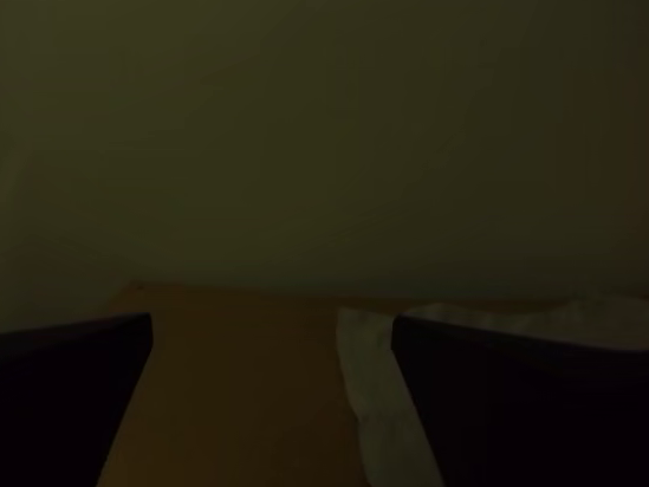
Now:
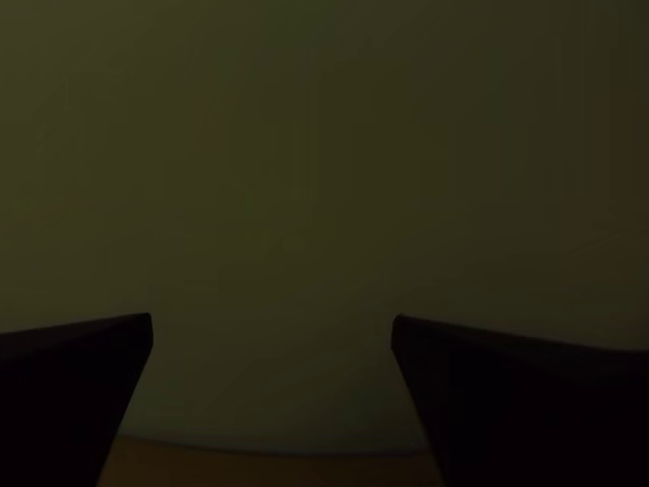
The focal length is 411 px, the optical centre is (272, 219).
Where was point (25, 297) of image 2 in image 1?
[84, 139]
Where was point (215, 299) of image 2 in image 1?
[254, 123]
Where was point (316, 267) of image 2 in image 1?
[336, 95]
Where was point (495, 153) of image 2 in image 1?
[475, 16]
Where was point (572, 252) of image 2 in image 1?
[558, 107]
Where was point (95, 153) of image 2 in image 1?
[160, 14]
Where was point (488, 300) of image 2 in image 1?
[487, 137]
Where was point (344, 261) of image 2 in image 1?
[359, 91]
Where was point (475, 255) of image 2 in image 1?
[470, 95]
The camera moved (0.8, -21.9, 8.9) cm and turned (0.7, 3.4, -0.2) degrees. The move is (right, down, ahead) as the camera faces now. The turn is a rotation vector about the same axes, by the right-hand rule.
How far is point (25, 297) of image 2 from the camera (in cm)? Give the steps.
Same point in image 1: (84, 139)
Lens distortion: too large to triangulate
Estimated depth: about 46.4 cm
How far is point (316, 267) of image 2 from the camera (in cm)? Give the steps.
Same point in image 1: (336, 95)
Lens distortion: too large to triangulate
Estimated depth: about 45.8 cm
